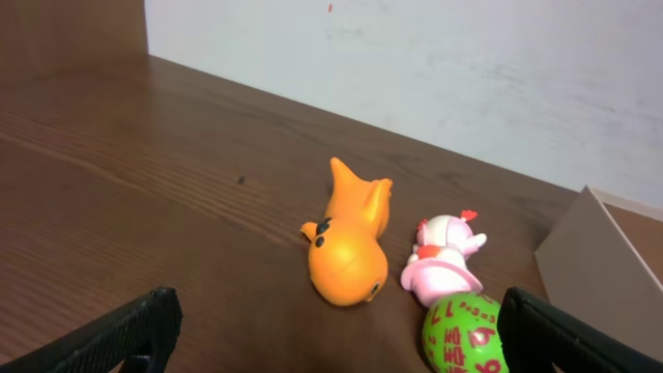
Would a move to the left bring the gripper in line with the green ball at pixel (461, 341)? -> Nope
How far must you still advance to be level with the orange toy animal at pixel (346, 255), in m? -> 0.135
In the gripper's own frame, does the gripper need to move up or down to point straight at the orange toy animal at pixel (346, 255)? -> down
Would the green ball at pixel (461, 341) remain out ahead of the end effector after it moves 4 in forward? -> Nope
